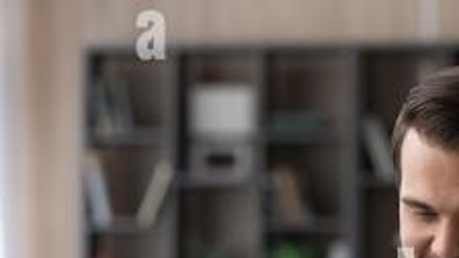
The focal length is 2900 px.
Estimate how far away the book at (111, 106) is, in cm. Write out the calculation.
Edge pixels: (111, 76), (111, 136)
Physical size ~ 24.9 cm
Size in pixels = 136 - 76 = 60 px
Depth = focal length * physical size / size in pixels = 2900 * 24.9 / 60 = 1203.5 cm
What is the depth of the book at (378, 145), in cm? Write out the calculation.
Edge pixels: (371, 115), (384, 183)
Physical size ~ 28.4 cm
Size in pixels = sqrt((384 - 371)**2 + (183 - 115)**2) = 69 px
Depth = focal length * physical size / size in pixels = 2900 * 28.4 / 69 = 1193.6 cm
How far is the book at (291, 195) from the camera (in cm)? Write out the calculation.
Edge pixels: (277, 165), (298, 227)
Physical size ~ 27.1 cm
Size in pixels = sqrt((298 - 277)**2 + (227 - 165)**2) = 65 px
Depth = focal length * physical size / size in pixels = 2900 * 27.1 / 65 = 1209.1 cm
